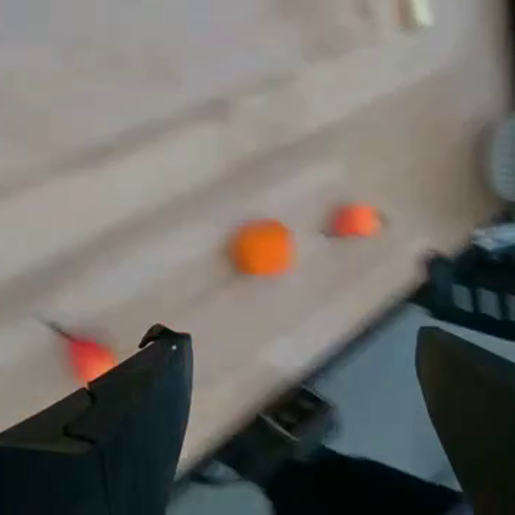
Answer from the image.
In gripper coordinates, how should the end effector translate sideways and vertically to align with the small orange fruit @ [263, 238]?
The alignment correction needed for the small orange fruit @ [263, 238] in gripper coordinates is 0.8 cm left and 4.0 cm down.
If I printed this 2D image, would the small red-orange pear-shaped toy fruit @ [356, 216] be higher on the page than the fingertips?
Yes.
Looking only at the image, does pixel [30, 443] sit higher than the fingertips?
No.
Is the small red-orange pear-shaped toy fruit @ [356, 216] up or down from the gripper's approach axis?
To aim directly at the small red-orange pear-shaped toy fruit @ [356, 216], the end effector must shift, in its own frame, down.
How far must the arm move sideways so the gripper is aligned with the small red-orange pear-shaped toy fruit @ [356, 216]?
For the small red-orange pear-shaped toy fruit @ [356, 216]: 6.9 cm right.
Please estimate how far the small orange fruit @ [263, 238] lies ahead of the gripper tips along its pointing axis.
The small orange fruit @ [263, 238]: 21.4 cm.
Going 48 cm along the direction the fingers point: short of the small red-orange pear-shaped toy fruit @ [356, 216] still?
No
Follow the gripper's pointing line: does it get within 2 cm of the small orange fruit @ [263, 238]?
No
